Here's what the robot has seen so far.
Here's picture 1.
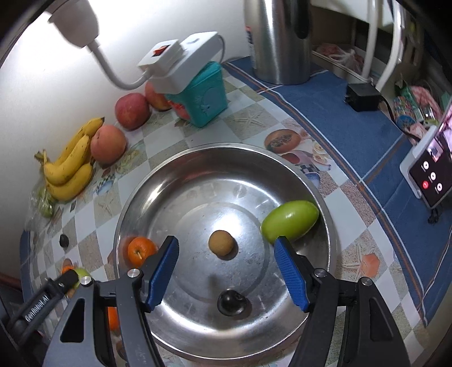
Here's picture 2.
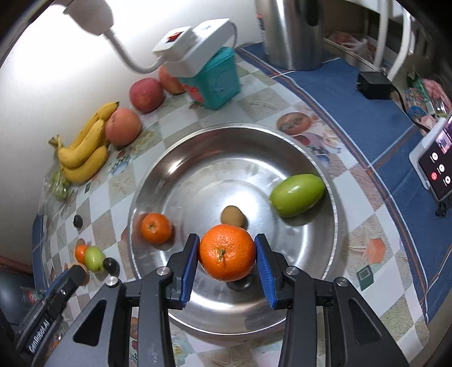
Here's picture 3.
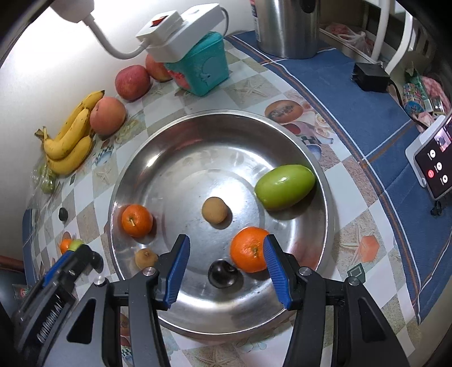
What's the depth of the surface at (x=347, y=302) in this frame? 4.8 cm
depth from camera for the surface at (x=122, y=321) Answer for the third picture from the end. 4.1 cm
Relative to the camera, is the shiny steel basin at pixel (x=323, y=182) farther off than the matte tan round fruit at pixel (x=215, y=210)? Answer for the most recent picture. nope
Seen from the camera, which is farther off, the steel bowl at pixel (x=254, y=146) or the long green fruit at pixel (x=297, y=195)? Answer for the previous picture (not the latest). the steel bowl
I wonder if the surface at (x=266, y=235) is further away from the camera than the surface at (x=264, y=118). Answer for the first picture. nope
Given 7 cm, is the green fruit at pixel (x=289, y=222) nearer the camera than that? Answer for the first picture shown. nope
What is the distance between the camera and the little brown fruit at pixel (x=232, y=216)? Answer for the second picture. 16.6 cm
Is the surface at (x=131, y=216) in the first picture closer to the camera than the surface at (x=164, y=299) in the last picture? nope
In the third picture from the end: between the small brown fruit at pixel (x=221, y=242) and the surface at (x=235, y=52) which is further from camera the surface at (x=235, y=52)
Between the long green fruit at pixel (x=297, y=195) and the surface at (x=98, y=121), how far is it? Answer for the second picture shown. 35.8 cm
